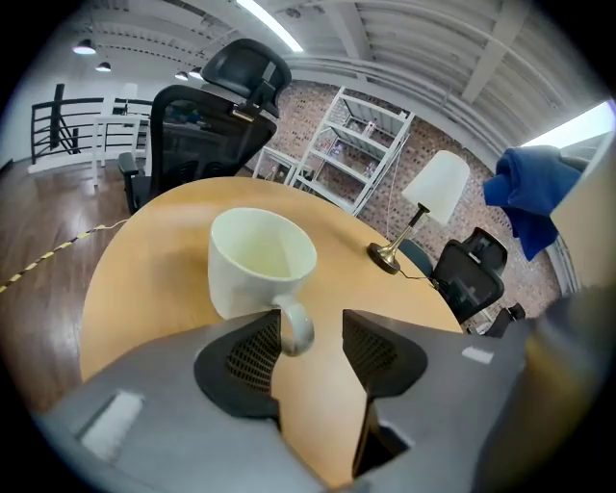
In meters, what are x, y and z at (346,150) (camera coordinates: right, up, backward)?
(0.587, 1.461, -2.059)

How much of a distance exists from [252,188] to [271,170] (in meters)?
2.69

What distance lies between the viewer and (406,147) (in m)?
1.66

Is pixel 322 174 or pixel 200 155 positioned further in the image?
pixel 322 174

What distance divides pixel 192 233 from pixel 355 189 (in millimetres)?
2348

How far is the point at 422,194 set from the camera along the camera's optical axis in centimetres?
31.0

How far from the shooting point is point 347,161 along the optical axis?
82.62 inches

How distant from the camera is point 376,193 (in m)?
2.04

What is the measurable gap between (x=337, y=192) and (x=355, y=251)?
2127 millimetres

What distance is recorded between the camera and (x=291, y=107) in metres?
2.24

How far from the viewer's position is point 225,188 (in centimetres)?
33.6

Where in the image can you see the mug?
(262,261)

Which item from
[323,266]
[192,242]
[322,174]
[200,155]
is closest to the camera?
[192,242]

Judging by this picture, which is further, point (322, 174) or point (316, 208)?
point (322, 174)

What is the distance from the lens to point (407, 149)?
5.461 feet

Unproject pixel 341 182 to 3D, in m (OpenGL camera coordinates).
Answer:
(0.509, 0.981, -2.258)

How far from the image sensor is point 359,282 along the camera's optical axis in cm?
29.3

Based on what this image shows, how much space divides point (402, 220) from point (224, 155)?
7.461 feet
